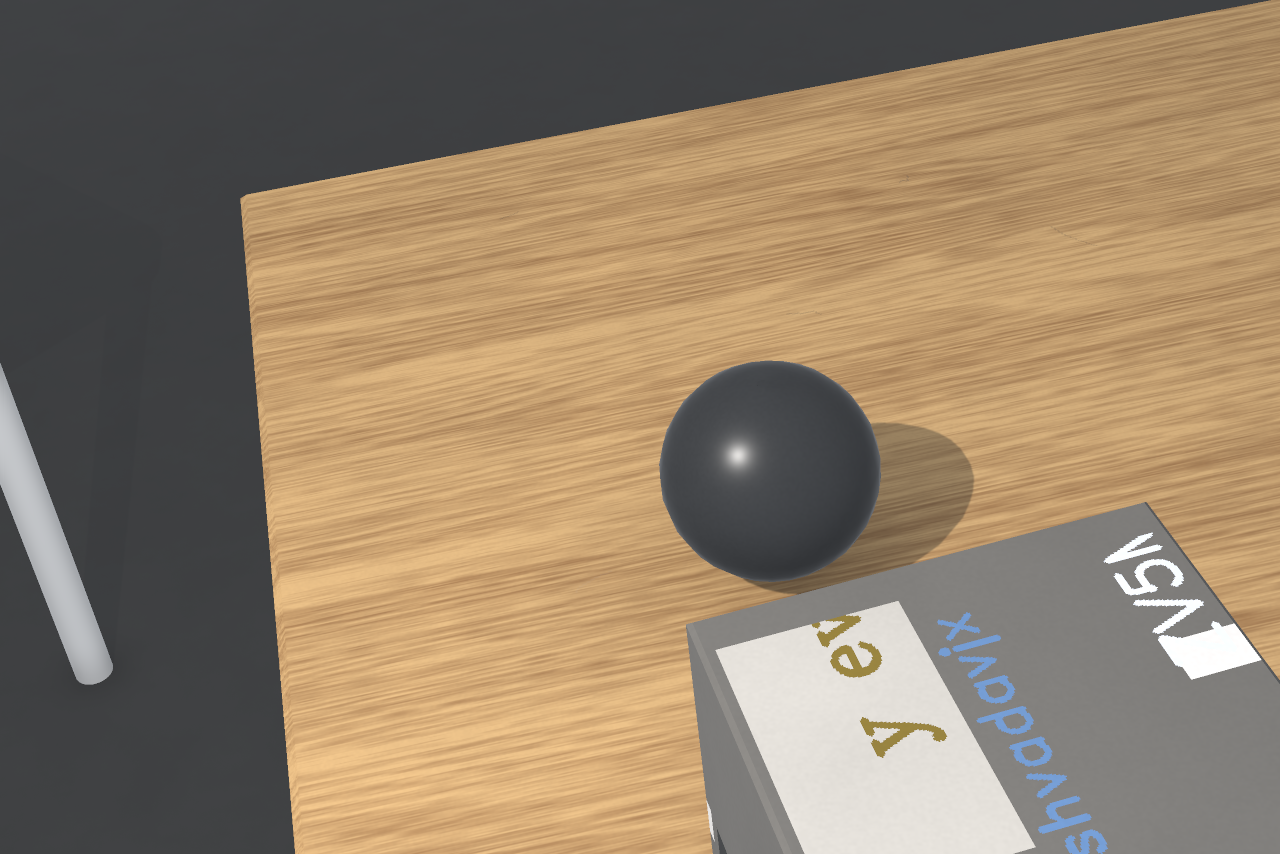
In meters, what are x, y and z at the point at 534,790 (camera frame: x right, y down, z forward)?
(-0.019, 0.065, 0.361)

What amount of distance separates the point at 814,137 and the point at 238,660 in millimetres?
1058

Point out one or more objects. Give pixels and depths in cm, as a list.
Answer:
- ball (770, 470): 36.9 cm

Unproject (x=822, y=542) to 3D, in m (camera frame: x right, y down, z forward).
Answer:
(0.034, 0.022, 0.375)

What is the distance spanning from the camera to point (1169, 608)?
0.275m

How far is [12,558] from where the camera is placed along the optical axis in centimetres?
161.2

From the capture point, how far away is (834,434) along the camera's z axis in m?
0.373

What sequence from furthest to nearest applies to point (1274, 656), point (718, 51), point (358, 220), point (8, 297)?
point (718, 51) → point (8, 297) → point (358, 220) → point (1274, 656)

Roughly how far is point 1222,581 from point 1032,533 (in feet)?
0.362

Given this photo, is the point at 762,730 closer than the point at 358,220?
Yes

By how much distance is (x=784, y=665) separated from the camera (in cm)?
27.4

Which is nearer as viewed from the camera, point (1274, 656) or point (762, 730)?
point (762, 730)

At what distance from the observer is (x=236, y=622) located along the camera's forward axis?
60.12 inches

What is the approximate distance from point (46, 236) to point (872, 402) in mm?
1690

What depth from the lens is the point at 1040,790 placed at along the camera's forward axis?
0.830 feet

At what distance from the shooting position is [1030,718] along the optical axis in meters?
0.262

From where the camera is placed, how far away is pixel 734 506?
371 mm

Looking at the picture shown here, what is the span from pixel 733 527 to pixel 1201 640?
0.118 m
